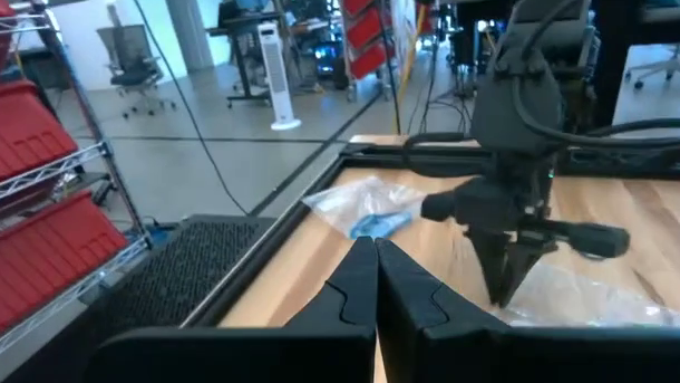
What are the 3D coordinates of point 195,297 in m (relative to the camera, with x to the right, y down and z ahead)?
(-0.263, 0.193, 0.654)

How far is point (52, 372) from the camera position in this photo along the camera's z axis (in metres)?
0.537

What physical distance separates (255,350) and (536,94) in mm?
288

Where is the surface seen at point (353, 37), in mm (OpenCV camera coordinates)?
(138, -1529, 3592)

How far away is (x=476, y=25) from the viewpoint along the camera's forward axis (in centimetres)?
95.7

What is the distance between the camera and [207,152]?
296.7cm

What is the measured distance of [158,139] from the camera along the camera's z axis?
3.771 metres

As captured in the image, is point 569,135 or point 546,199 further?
point 546,199

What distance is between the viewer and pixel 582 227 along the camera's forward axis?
0.295 meters

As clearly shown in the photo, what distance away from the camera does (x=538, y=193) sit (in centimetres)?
31.8

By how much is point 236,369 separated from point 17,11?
1173mm

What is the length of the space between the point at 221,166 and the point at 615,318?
2809 mm

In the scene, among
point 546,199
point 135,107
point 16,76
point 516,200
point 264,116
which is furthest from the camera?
point 135,107

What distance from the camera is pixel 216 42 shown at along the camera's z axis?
17.171ft

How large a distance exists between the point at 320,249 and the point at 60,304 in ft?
2.984

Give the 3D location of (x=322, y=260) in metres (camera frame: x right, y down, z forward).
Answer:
(-0.023, 0.090, 0.470)

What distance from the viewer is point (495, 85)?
0.273 meters

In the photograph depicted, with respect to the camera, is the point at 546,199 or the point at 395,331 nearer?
the point at 395,331

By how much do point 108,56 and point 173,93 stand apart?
87.4cm

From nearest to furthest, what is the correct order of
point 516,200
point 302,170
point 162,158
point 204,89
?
1. point 516,200
2. point 302,170
3. point 162,158
4. point 204,89

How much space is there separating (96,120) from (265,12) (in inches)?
129.88

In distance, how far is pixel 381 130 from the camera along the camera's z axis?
3153 mm

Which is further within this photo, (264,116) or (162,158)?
(264,116)
